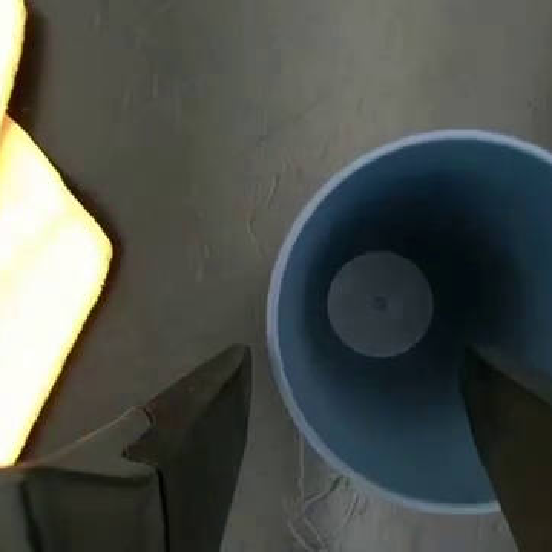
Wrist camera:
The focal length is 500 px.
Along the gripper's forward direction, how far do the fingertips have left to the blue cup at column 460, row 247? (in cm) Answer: 7.9 cm ahead.
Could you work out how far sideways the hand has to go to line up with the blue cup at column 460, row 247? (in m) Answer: Maybe 0.045 m to the right.
